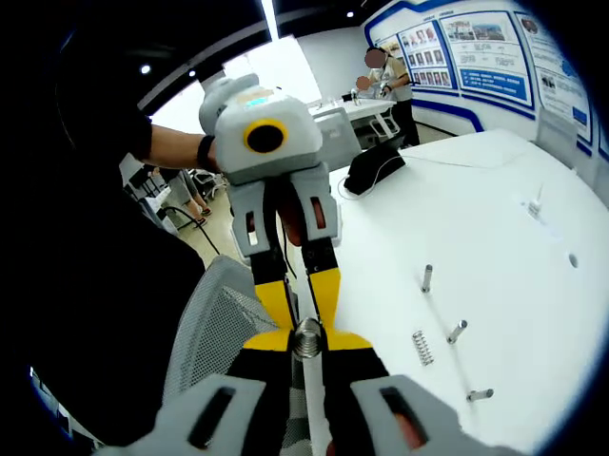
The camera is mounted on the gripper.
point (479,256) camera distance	10.4 in
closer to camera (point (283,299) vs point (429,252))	point (283,299)
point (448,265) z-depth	11.2 in
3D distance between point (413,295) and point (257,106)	12.5 in
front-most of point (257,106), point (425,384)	point (257,106)
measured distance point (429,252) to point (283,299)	12.2 in
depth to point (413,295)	10.9 in
